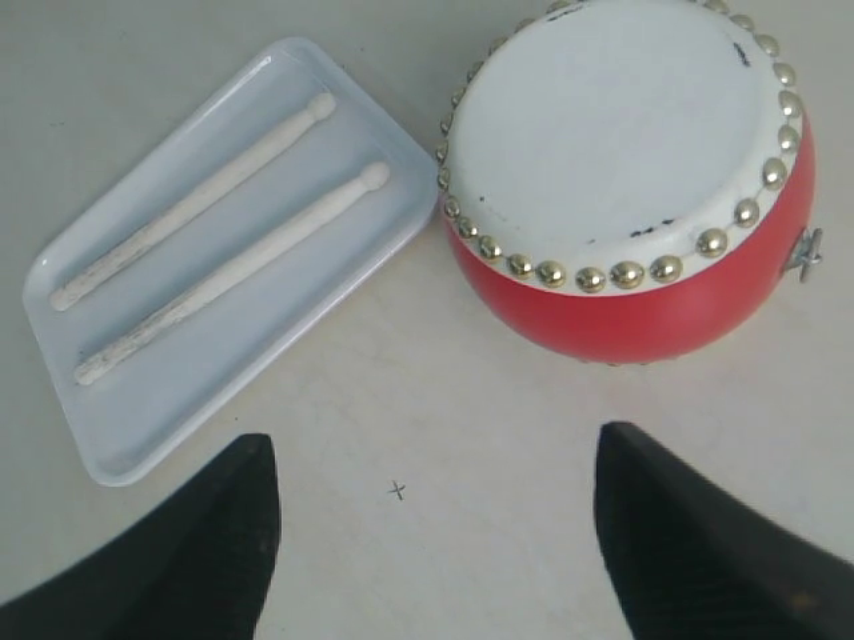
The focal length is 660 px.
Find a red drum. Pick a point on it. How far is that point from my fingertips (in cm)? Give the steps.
Where the fingertips would meet: at (433, 478), depth ≈ 12.0 cm
Red drum: at (627, 180), depth ≈ 20.9 cm
Ahead = object depth - fingertip depth = 20.9 - 12.0 = 8.9 cm
Right of the fingertips ≈ 6.3 cm
Down from the fingertips ≈ -6.9 cm
Distance = sqrt(ahead^2 + right^2 + down^2) = sqrt(8.9^2 + 6.3^2 + (-6.9)^2) = 12.9 cm
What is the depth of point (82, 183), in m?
0.477
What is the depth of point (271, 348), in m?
0.355
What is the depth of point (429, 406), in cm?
31.9
